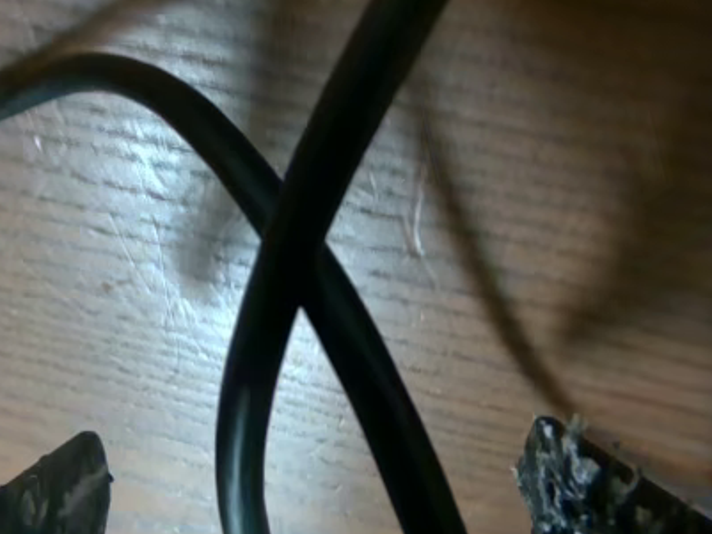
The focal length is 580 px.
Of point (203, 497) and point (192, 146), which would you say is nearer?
point (192, 146)

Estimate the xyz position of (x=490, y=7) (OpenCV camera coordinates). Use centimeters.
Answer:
(1.7, -3.4, 7.7)

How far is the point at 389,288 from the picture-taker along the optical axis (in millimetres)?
105

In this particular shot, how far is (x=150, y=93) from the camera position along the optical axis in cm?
8.4

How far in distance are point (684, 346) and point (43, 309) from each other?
124 millimetres

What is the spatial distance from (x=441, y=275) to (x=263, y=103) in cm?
4.2

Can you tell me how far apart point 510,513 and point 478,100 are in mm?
103

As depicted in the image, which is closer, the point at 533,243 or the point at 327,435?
the point at 533,243

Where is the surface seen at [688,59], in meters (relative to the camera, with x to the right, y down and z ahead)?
(0.043, -0.027, 0.079)

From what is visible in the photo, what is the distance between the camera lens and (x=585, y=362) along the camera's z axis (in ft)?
0.365

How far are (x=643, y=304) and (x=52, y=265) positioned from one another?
10.9 centimetres

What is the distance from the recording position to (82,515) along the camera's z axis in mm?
84

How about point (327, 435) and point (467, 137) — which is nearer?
point (467, 137)

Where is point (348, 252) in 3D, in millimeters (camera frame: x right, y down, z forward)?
(-2, -2, 101)

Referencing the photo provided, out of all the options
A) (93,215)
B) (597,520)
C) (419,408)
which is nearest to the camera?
(597,520)

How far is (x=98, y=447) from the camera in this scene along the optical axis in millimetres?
91

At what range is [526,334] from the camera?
10.9 centimetres

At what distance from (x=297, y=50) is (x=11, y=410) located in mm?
118

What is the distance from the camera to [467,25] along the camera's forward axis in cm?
7.8

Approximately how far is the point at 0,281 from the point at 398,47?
9.2 centimetres

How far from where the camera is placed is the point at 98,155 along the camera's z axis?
0.307 feet

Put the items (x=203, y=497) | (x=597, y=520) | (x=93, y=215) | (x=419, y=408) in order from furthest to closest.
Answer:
1. (x=203, y=497)
2. (x=419, y=408)
3. (x=93, y=215)
4. (x=597, y=520)

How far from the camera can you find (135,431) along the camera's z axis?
0.137m
